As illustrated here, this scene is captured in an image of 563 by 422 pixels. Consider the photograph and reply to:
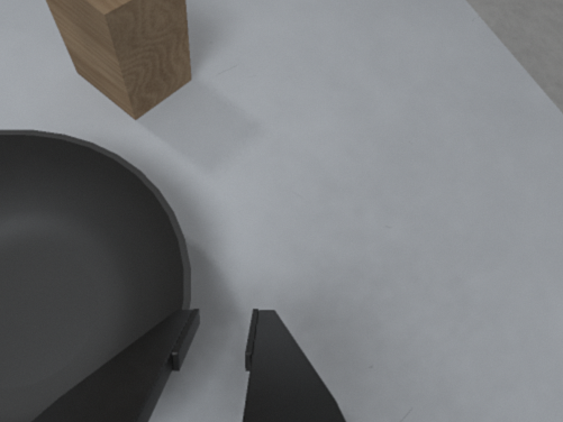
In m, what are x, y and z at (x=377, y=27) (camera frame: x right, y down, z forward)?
(0.080, -0.155, 0.318)

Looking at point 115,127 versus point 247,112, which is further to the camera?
point 247,112

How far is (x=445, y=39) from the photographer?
325mm

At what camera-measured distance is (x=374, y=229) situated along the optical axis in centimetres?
23.6

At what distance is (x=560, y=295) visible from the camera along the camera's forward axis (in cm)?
23.7

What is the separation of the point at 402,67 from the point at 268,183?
15.7 centimetres

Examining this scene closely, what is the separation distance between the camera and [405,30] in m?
0.322

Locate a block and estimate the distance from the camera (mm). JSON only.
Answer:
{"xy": [126, 45], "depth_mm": 195}

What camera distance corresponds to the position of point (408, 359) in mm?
205

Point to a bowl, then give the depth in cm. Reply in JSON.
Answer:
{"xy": [74, 265], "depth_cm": 19.4}

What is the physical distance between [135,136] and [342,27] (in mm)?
191

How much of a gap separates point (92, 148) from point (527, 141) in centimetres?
30.0

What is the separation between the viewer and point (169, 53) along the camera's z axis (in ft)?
0.740

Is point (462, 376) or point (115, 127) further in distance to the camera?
point (115, 127)

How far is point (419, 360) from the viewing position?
206mm

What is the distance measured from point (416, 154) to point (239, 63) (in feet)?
0.469

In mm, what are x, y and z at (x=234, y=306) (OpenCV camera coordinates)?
(-25, 51, 202)

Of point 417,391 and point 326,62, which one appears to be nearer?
point 417,391

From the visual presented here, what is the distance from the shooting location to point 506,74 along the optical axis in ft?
1.045
